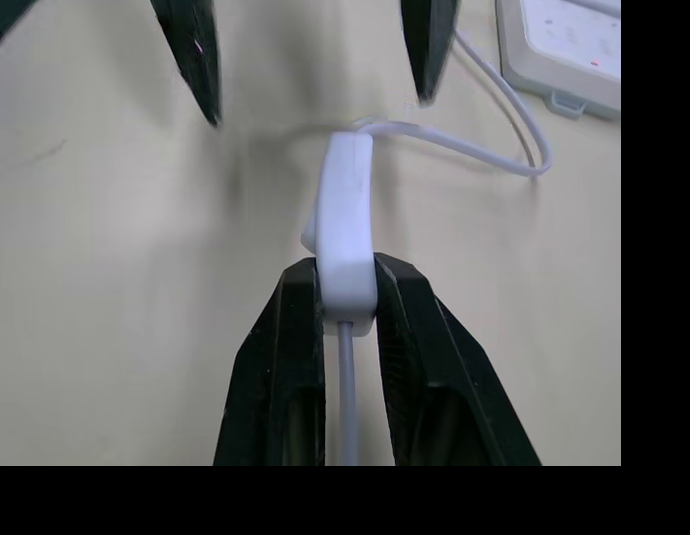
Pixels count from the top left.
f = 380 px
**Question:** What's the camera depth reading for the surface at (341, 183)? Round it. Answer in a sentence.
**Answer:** The camera is separated from the surface at (341, 183) by 10 centimetres.

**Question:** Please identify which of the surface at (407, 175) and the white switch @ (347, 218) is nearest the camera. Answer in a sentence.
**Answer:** The surface at (407, 175) and the white switch @ (347, 218) differ in depth, and the closer of them is the white switch @ (347, 218).

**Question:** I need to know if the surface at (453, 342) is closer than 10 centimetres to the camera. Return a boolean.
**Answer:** True

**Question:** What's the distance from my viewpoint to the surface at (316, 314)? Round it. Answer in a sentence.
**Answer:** The camera sees the surface at (316, 314) at a depth of 7 centimetres.

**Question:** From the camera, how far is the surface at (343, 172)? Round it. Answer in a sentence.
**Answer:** Relative to the camera, the surface at (343, 172) sits at a depth of 10 centimetres.

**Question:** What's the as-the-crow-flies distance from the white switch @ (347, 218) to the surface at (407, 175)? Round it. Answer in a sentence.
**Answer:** The white switch @ (347, 218) and the surface at (407, 175) sit about 11 centimetres from each other.

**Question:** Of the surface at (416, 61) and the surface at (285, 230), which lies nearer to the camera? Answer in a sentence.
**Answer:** Checking the surface at (416, 61) against the surface at (285, 230), the one with less depth is the surface at (416, 61).

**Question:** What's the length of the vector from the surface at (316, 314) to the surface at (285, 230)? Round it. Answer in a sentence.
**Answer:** Measured point to point, the surface at (316, 314) and the surface at (285, 230) are 10 centimetres apart.

